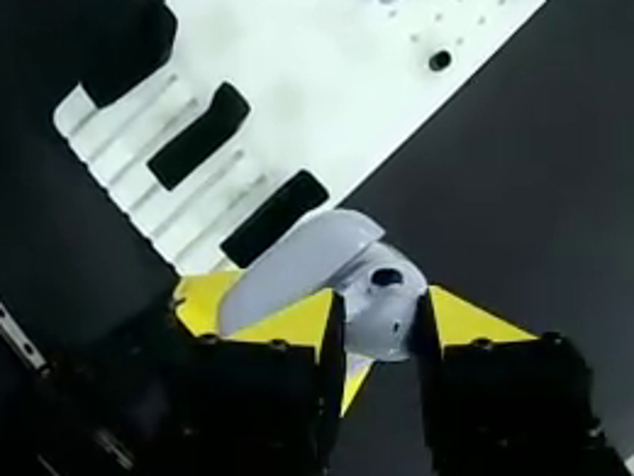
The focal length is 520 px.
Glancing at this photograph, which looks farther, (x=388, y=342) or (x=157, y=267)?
(x=157, y=267)

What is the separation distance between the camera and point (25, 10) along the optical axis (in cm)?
28.1

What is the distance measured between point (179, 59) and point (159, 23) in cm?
3.6

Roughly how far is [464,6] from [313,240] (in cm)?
22.9

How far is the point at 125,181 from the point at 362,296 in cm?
22.2

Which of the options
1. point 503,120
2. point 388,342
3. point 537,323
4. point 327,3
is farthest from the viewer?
point 537,323

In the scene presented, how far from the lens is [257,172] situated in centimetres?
29.5

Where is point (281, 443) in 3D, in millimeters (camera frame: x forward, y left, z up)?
(77, 6, -33)

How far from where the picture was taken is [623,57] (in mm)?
294

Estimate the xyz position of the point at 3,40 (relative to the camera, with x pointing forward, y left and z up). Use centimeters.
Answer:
(28.4, 21.8, 11.5)

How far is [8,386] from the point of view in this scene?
327 mm

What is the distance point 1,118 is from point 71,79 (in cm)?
6.2

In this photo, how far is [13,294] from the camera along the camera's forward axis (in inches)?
12.36

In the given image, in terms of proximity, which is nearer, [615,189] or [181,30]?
[181,30]

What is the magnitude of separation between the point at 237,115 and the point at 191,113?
43 mm

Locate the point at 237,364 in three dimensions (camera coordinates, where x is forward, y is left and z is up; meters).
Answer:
(0.091, 0.015, -0.023)

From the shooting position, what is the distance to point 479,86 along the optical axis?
29.5 centimetres

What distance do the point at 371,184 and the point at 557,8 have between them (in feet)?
0.56

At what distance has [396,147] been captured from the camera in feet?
0.97

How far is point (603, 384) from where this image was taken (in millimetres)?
338

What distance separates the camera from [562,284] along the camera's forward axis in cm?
32.1

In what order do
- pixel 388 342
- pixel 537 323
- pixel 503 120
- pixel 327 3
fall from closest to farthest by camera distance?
1. pixel 388 342
2. pixel 327 3
3. pixel 503 120
4. pixel 537 323

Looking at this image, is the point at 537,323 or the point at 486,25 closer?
the point at 486,25
